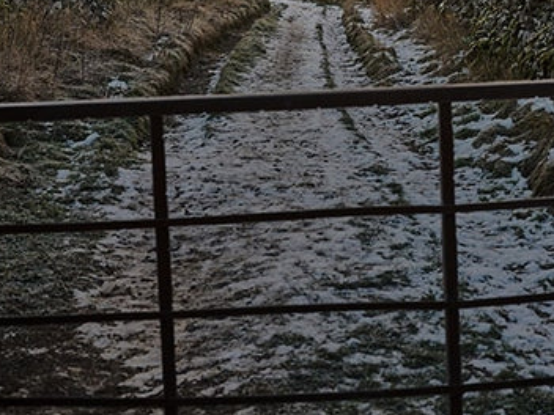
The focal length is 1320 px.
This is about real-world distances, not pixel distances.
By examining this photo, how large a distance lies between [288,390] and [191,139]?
728cm

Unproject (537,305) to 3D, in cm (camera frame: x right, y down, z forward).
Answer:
(138, 52, 686)

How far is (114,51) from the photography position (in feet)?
58.6

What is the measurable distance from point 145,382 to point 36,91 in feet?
26.5

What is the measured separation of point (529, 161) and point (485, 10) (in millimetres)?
9838

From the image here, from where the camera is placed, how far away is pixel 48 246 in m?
8.39

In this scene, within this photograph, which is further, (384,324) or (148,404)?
(384,324)

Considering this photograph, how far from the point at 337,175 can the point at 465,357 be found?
479cm

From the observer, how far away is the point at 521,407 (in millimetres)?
5370

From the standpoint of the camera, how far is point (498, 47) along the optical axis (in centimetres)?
1617

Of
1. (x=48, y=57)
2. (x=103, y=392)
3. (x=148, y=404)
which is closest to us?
(x=148, y=404)

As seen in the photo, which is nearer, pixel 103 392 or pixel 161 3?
pixel 103 392

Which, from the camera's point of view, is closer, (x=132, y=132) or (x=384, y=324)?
(x=384, y=324)

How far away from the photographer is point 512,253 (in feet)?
25.7

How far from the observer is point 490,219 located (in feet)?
28.8

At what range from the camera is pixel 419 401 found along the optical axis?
18.2 feet

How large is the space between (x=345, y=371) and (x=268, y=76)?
1350 centimetres

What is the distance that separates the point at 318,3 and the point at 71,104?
4328 centimetres

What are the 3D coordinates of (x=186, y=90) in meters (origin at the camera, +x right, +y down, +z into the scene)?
(-1.15, -1.53, 17.35)

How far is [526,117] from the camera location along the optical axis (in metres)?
11.4

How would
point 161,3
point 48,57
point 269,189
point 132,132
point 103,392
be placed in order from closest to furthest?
point 103,392, point 269,189, point 132,132, point 48,57, point 161,3

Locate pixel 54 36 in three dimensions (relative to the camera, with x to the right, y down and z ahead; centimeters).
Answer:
(-277, -216, 1697)

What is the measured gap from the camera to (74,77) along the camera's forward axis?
49.5 feet
